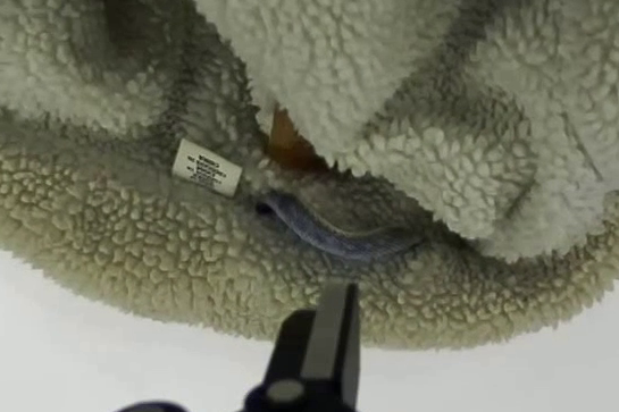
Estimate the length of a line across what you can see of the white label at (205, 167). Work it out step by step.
True span ≈ 2.7 cm
Edges: (175, 156), (240, 181)
Span in pixels = √((240 − 175)² + (181 − 156)²) = 70 px
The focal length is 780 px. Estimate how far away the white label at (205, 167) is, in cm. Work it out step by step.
Depth = focal length × true span / span in pixels = 780 × 2.7 / 70 = 30.1 cm
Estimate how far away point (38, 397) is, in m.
0.36
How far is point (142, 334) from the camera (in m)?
0.35
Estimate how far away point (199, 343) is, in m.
0.36
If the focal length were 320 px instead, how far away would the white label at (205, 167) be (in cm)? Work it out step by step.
Depth = focal length × true span / span in pixels = 320 × 2.7 / 70 = 12.3 cm
